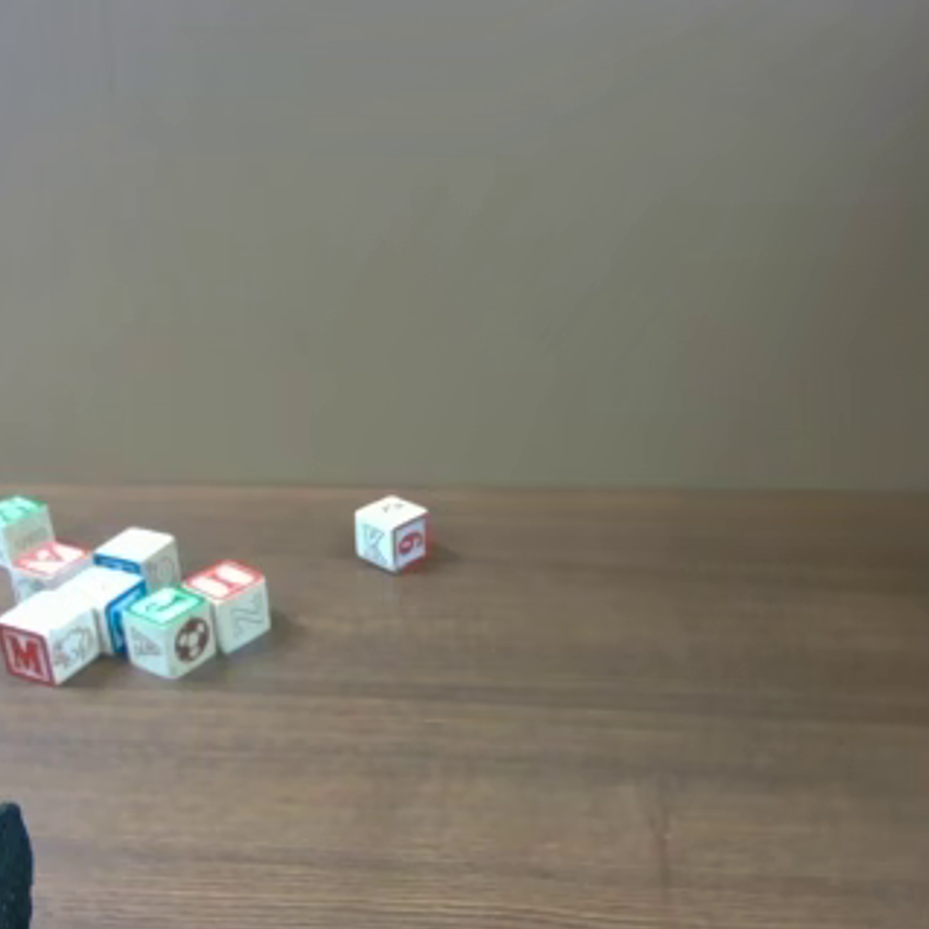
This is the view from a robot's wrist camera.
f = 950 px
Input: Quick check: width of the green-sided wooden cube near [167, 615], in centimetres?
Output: approximately 4 cm
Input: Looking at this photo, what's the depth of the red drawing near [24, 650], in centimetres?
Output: approximately 43 cm
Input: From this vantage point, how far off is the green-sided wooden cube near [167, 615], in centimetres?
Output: approximately 43 cm
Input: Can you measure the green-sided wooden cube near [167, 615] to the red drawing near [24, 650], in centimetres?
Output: approximately 7 cm
